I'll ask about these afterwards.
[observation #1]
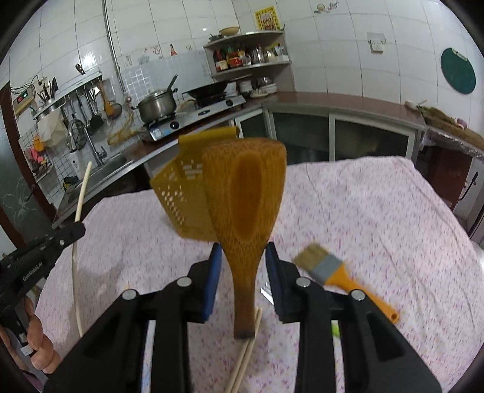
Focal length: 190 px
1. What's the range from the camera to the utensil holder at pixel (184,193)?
25.4 centimetres
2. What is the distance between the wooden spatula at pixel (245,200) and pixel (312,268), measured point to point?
18.3 centimetres
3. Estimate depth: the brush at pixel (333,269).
21.1 centimetres
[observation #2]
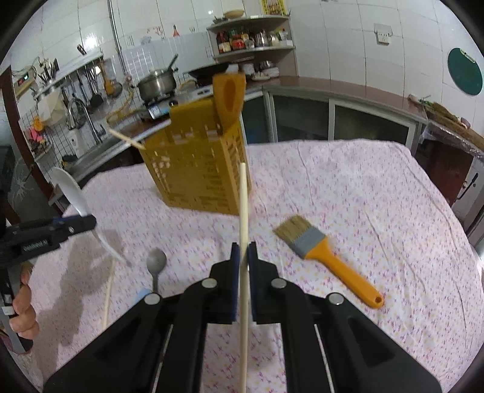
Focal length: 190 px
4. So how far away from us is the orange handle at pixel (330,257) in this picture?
19.9 centimetres
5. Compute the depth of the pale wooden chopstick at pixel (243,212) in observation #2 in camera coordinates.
13.6 centimetres
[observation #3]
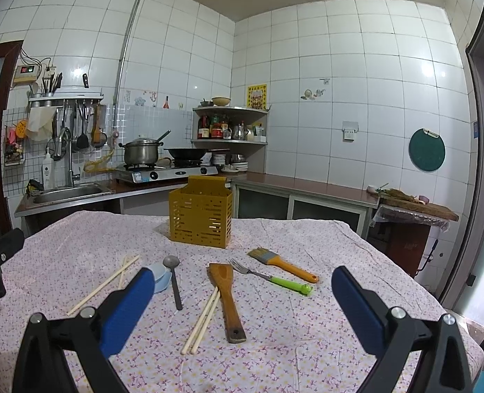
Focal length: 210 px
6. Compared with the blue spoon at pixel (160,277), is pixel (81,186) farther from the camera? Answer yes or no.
Yes
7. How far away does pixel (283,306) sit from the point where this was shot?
31.3 centimetres
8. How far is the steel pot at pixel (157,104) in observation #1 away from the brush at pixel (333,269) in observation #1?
113.9 centimetres
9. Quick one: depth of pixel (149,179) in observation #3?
119.6 centimetres
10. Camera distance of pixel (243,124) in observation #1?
119.8 centimetres
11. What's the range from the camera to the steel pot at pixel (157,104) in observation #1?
91.7 centimetres
